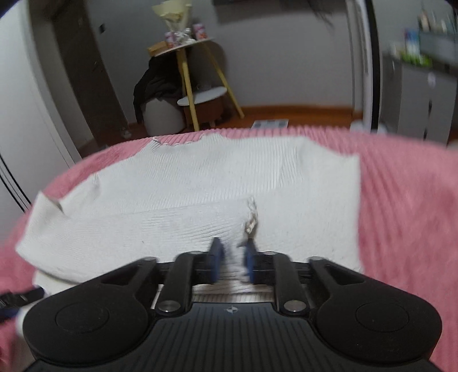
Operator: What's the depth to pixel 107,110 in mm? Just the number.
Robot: 2104
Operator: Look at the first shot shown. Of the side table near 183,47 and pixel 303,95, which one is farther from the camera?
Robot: pixel 303,95
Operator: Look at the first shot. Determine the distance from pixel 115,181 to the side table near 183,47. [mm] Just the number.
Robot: 1229
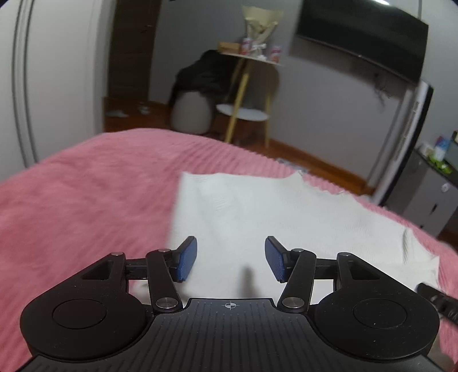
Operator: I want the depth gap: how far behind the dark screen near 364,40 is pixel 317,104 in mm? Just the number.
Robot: 479
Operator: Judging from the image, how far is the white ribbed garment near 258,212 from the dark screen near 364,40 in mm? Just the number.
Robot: 1502
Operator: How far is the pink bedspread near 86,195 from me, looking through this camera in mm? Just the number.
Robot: 243
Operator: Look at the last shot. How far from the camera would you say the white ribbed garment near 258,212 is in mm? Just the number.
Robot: 273
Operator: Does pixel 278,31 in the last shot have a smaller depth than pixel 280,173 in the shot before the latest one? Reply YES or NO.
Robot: NO
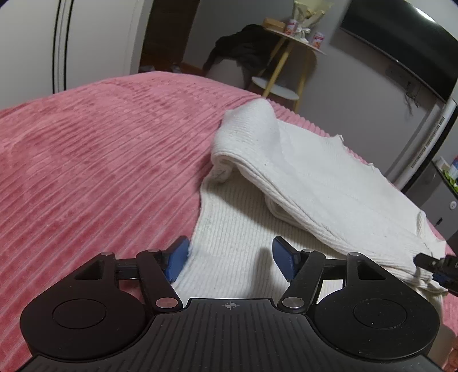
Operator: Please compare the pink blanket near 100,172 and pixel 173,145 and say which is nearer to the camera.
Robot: pink blanket near 100,172
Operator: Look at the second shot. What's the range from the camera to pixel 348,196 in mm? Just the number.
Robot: 338
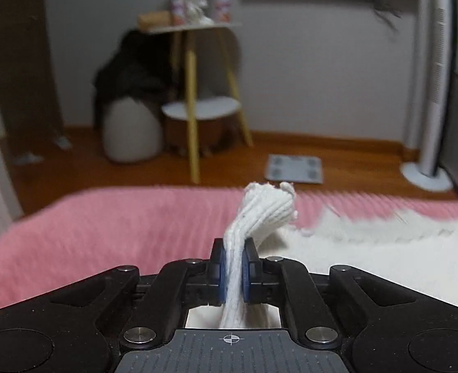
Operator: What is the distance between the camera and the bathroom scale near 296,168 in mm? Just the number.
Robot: 1468
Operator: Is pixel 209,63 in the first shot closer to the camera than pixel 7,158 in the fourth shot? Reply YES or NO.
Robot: YES
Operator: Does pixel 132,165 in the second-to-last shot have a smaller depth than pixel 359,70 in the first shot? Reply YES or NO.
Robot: YES
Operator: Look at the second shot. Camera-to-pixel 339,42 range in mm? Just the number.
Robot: 1056
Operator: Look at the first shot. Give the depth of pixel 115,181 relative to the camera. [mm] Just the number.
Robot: 285
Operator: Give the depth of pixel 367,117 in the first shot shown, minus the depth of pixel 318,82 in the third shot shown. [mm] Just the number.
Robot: -366
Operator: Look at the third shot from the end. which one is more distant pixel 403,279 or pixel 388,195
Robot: pixel 388,195
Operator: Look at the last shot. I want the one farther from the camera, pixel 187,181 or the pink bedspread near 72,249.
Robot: pixel 187,181
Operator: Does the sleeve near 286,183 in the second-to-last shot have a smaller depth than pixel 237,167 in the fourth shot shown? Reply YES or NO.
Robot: YES
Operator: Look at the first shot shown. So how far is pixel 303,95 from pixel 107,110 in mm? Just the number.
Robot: 2164
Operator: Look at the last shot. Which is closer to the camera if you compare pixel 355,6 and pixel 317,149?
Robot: pixel 355,6
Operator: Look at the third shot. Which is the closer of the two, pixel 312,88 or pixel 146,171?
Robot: pixel 146,171
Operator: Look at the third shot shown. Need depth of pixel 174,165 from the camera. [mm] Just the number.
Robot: 208
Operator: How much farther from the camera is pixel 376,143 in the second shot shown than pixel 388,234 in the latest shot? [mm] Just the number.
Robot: 1042
